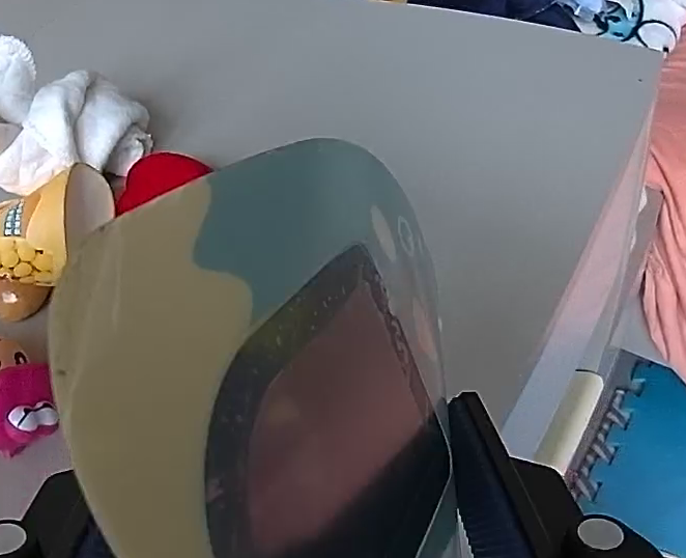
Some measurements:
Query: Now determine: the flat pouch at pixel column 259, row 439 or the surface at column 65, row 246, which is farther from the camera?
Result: The surface at column 65, row 246.
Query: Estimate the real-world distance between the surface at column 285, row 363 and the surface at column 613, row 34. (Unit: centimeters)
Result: Roughly 79.7 centimeters.
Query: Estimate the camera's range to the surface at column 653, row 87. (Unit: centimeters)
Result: Roughly 30.1 centimeters.
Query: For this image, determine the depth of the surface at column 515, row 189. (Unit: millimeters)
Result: Roughly 264 millimeters.
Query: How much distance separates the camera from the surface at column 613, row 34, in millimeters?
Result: Roughly 721 millimeters.
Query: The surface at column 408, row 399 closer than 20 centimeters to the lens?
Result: Yep.
